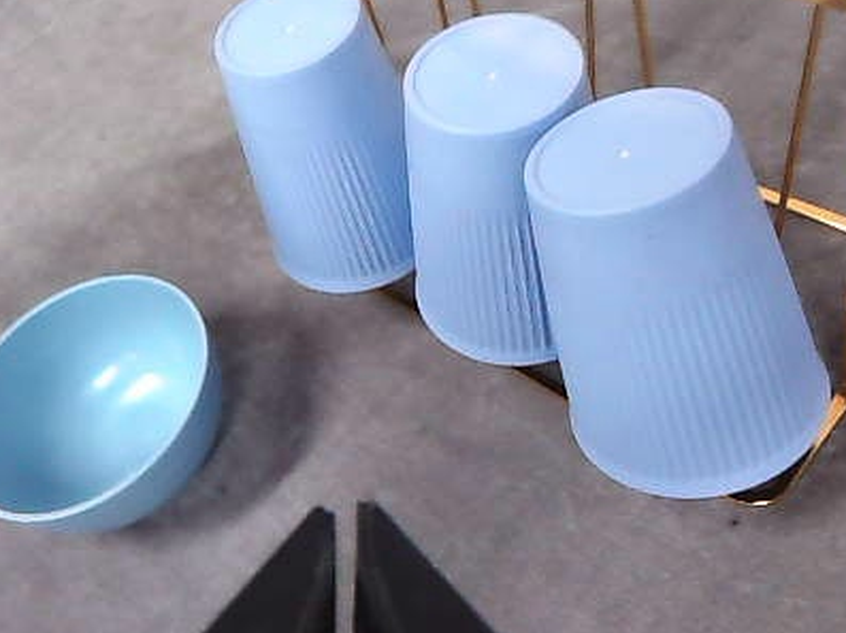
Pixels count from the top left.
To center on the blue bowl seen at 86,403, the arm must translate left.
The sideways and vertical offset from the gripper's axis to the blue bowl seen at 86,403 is 120 mm to the left and 133 mm down.
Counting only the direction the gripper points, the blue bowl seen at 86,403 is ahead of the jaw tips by 301 mm.
